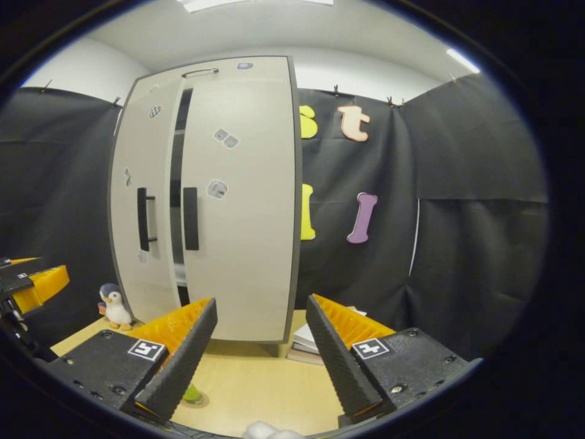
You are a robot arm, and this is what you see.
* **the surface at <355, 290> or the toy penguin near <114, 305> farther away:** surface at <355, 290>
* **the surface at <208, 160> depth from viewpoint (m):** 0.375
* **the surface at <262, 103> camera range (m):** 0.382
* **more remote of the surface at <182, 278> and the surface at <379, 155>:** surface at <379, 155>
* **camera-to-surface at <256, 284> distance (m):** 0.426
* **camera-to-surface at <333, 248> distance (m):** 1.010
